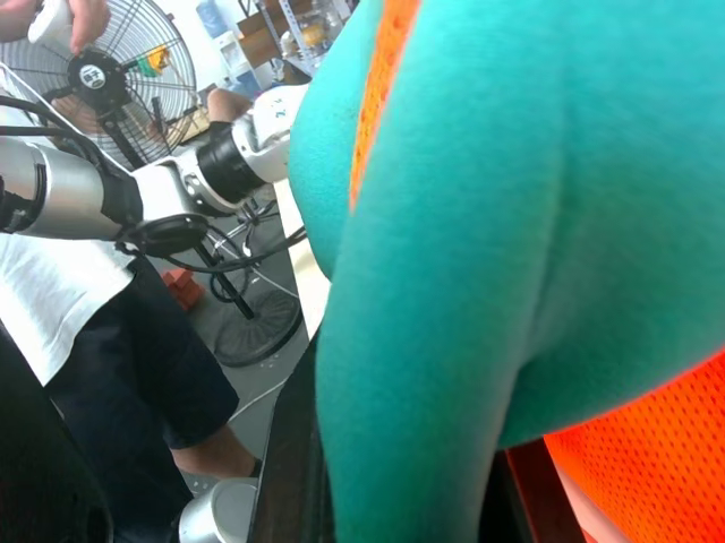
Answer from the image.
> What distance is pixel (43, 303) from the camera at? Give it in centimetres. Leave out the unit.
49.8
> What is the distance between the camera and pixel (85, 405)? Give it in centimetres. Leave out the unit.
53.9
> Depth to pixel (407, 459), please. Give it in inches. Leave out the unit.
2.1
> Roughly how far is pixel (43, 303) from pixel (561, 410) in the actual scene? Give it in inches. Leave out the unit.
22.8
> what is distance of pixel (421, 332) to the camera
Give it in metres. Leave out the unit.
0.052
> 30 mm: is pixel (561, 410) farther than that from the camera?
Yep.
